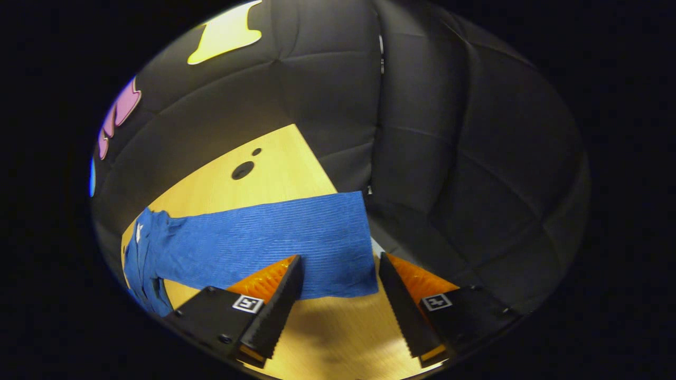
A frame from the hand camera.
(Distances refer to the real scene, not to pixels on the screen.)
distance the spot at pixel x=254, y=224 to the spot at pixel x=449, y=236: 0.62 meters.
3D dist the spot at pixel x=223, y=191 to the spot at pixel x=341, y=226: 0.25 meters.
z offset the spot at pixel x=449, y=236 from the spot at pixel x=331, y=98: 0.11 meters.
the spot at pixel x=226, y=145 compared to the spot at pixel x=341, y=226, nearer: The spot at pixel x=341, y=226.
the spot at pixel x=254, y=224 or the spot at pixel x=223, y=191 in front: The spot at pixel x=254, y=224.
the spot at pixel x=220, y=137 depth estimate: 0.35 meters.
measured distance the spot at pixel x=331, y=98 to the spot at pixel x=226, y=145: 0.33 meters.
